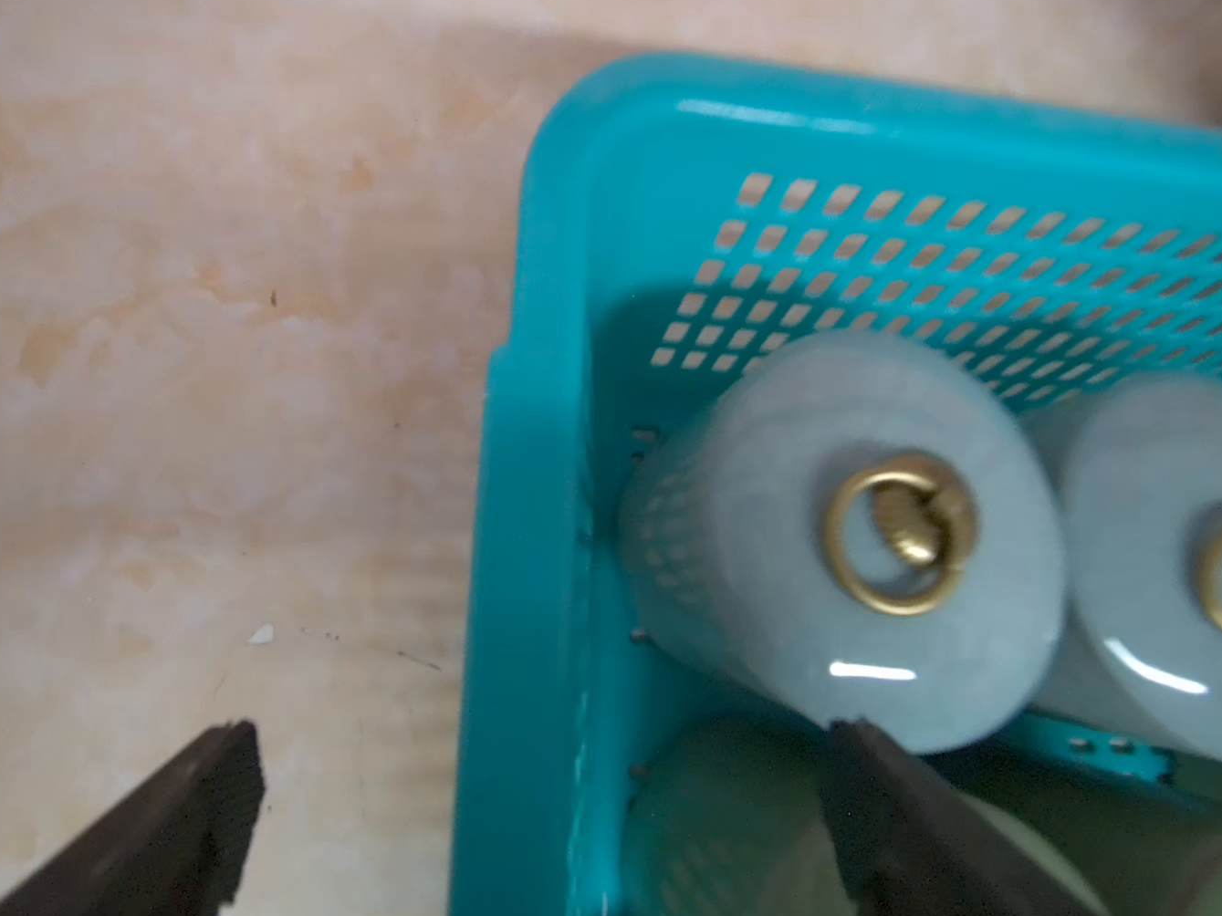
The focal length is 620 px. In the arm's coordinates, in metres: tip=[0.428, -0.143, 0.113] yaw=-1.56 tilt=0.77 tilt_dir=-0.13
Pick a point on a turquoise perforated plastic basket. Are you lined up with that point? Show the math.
Turquoise perforated plastic basket: pixel (749, 205)
Spot straight below the gripper: (535, 757)
Error right in the picture ≈ 0.054 m
Error up in the picture ≈ 0.107 m
Picture right, in the arm's axes = (cos(yaw), sin(yaw)) = (cos(-1.56), sin(-1.56)) = (0.011, -1.000)
Picture up, in the arm's axes = (-sin(yaw), cos(yaw)) = (1.000, 0.011)
Move = error right × picture right + error up × picture up = 0.054 × (0.011, -1.000) + 0.107 × (1.000, 0.011) = (0.108, -0.053) m
Goal = tip + move = (0.428, -0.143) + (0.108, -0.053) = (0.536, -0.196) m
Length of the move = √(0.108² + (-0.053)²) = 0.120 m
Lined up (within 0.02 m)? 0.120 ≥ 0.02, so no
